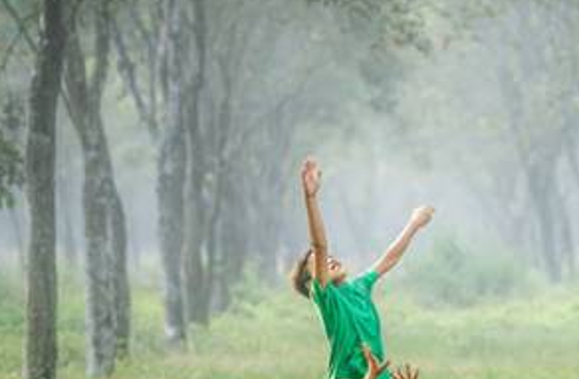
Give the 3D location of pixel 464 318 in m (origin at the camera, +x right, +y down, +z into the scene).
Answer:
(4.82, 3.54, 71.58)

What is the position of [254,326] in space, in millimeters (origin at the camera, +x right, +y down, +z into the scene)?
(-827, 3266, 62308)

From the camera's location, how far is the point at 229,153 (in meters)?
72.6

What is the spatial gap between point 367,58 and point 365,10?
35592mm

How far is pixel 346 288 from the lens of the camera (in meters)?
15.5

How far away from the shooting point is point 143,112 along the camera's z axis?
2006 inches

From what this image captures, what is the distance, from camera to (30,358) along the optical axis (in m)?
31.6

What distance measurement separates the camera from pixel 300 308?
246 ft

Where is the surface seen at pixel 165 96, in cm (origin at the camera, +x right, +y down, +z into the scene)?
(-233, -175, 4929)

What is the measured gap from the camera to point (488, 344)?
5241 centimetres

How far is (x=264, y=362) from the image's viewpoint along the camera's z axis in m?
43.5

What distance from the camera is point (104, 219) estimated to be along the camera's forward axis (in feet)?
128

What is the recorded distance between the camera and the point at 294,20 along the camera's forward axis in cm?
7693
